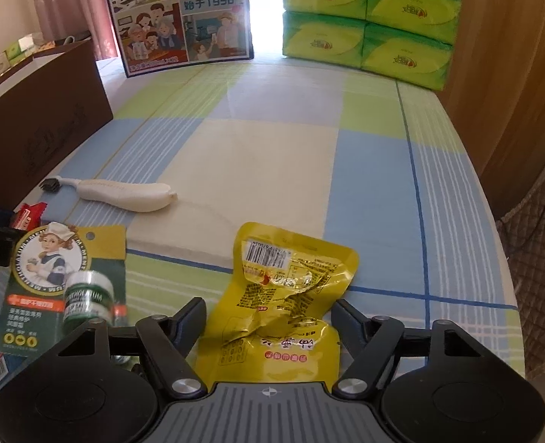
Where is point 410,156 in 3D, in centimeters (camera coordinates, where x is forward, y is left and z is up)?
(25.4, -13.7, 6.6)

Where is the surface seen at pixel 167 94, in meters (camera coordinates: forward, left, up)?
(0.345, 0.143, 0.177)

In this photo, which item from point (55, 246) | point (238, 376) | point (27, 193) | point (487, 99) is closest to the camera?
point (238, 376)

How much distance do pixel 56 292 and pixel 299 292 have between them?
0.157 meters

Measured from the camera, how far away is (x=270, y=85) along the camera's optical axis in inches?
13.62

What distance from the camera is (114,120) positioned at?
31.7cm

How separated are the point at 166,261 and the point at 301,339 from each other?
0.107 m

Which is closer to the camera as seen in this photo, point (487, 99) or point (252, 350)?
point (252, 350)

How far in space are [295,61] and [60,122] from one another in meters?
0.352

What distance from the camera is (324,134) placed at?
0.893 ft

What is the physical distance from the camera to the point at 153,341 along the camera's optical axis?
2.90 inches

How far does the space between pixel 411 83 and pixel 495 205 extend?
520 mm

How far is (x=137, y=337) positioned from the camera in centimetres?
7.8

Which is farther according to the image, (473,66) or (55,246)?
(473,66)

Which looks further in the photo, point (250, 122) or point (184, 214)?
point (250, 122)

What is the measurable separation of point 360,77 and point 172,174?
0.307 metres

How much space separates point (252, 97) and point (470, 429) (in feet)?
1.160

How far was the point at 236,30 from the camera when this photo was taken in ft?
1.218

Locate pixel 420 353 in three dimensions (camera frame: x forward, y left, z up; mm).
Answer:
(77, -49, -43)

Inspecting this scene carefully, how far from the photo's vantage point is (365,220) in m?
0.205

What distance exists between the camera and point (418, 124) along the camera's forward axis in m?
0.292

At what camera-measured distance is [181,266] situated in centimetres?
18.4

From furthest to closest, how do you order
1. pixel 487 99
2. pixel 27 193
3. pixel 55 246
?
pixel 487 99 → pixel 27 193 → pixel 55 246
